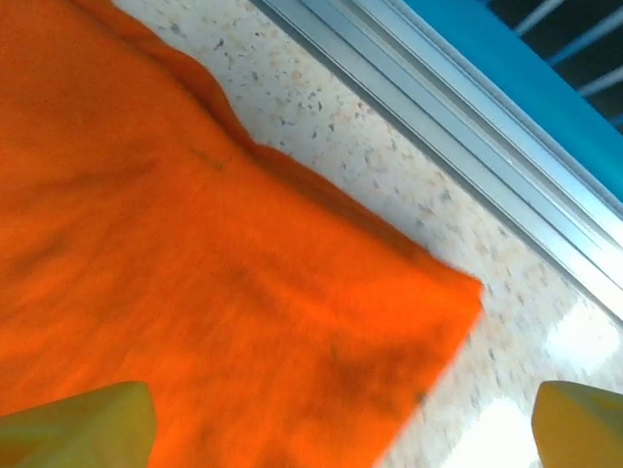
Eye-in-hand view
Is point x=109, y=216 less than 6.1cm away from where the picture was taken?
No.

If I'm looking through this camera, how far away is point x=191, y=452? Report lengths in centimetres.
15.2

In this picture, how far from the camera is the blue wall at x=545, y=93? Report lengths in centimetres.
17.6

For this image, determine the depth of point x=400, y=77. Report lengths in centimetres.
17.1

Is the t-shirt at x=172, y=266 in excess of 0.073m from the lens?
Yes.

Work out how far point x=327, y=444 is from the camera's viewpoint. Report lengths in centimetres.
15.4

